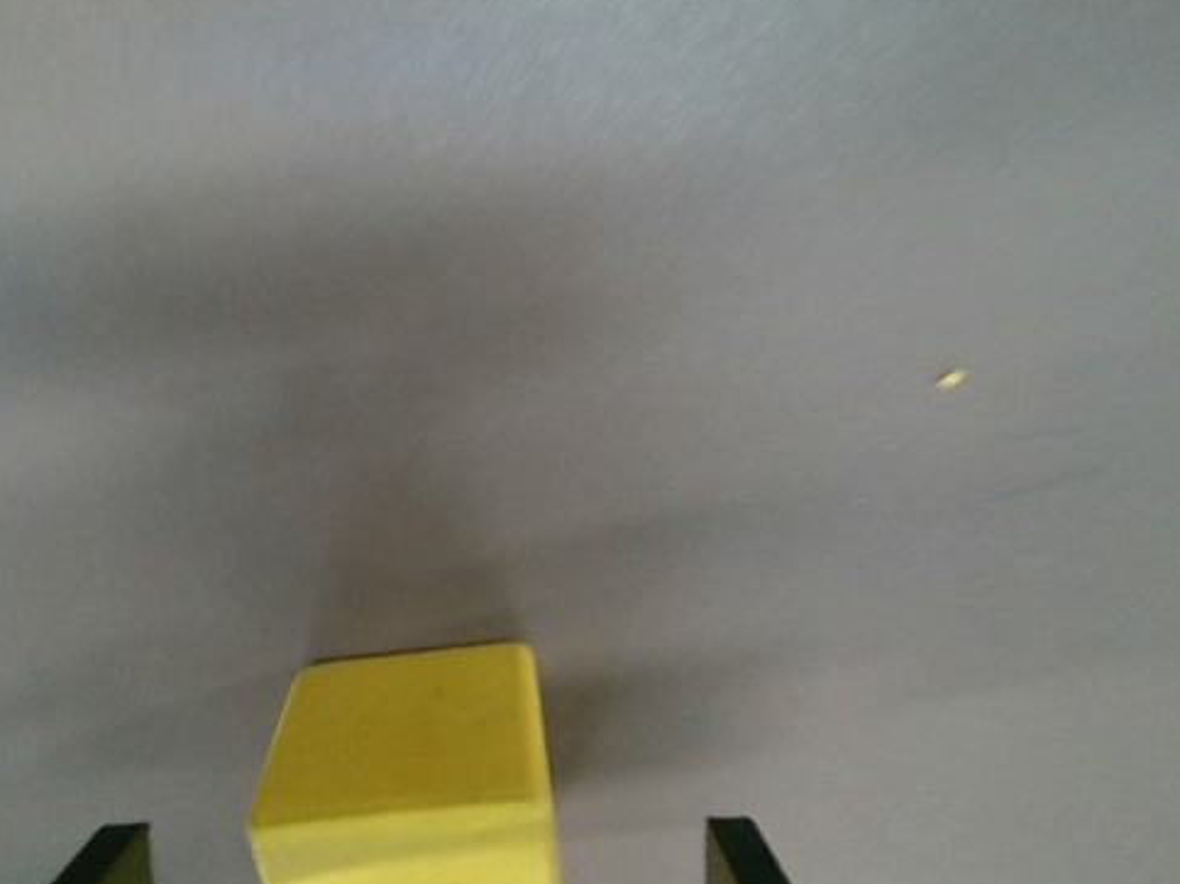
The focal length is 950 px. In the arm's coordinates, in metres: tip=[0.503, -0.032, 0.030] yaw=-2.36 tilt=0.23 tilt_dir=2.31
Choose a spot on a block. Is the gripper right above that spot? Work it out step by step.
Block: at (418, 833)
Going straight down, the gripper lands at: (430, 838)
Gap right in the picture ≈ -0.002 m
Gap up in the picture ≈ 0.006 m
Picture right, in the arm's axes = (cos(yaw), sin(yaw)) = (cos(-2.36), sin(-2.36)) = (-0.710, -0.704)
Picture up, in the arm's axes = (-sin(yaw), cos(yaw)) = (0.704, -0.710)
Move = gap right · picture right + gap up · picture up = -0.002 · (-0.710, -0.704) + 0.006 · (0.704, -0.710) = (0.006, -0.003) m
New position = tip + move = (0.503, -0.032) + (0.006, -0.003) = (0.509, -0.035) m
Distance to move = √(0.006² + (-0.003)²) = 0.007 m
Lined up (within 0.02 m)? 0.007 < 0.02, so yes
